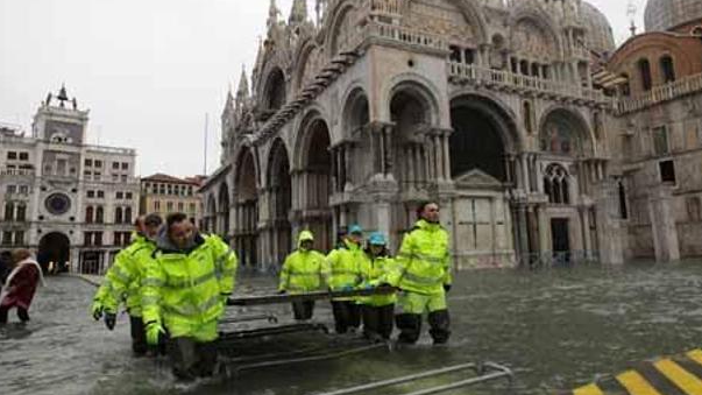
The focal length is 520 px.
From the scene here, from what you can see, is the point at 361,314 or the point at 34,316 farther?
the point at 34,316

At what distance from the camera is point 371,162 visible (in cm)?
2363

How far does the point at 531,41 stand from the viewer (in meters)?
31.1

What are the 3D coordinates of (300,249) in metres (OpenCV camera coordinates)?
(-0.85, 0.89, 9.20)

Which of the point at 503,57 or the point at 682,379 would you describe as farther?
the point at 503,57

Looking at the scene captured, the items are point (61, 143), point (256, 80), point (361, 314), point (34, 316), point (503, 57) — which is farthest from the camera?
point (61, 143)

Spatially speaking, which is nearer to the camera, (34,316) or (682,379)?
(682,379)

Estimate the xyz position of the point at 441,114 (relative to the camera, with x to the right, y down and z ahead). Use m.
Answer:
(4.36, -3.95, 24.16)

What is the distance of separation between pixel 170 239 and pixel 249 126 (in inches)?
1569

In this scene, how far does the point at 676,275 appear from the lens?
48.8 ft

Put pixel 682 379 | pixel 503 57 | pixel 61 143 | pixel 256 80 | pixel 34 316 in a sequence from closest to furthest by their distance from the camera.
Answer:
pixel 682 379
pixel 34 316
pixel 503 57
pixel 256 80
pixel 61 143

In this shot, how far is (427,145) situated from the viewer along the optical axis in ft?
80.4

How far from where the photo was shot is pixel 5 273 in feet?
39.7

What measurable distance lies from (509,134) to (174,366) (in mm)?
24972

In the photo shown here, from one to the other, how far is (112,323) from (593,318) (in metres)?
7.20

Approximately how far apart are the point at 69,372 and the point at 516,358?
16.8 feet

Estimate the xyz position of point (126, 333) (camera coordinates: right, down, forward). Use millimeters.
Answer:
(-3951, 2391, 9735)

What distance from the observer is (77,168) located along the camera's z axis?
70.9 metres

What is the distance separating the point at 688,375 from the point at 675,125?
3121 centimetres

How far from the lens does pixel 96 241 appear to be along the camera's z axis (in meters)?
70.2

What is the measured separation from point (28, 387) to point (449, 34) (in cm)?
2682

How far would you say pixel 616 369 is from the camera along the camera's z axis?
486cm

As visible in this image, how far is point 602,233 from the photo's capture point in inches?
1001
